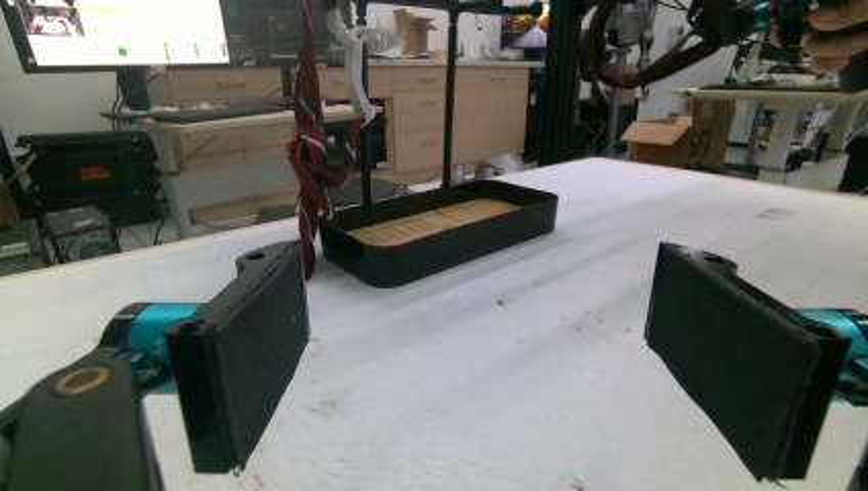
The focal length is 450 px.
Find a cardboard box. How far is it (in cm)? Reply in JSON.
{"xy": [678, 140], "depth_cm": 206.9}
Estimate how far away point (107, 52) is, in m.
1.327
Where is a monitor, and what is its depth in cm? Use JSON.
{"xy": [74, 35], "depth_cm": 125.8}
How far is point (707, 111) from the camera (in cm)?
209.2
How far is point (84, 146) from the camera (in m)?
2.155
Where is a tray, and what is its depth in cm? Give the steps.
Position in the image: (408, 219)
Edge pixels: (327, 257), (556, 205)
Size in the image = sqrt((556 - 327)^2 + (257 - 205)^2) = 235 px
True size ≈ 20.0 cm
Distance from the camera = focal length * true size / size in the image = 450 * 20.0 / 235 = 38.3 cm
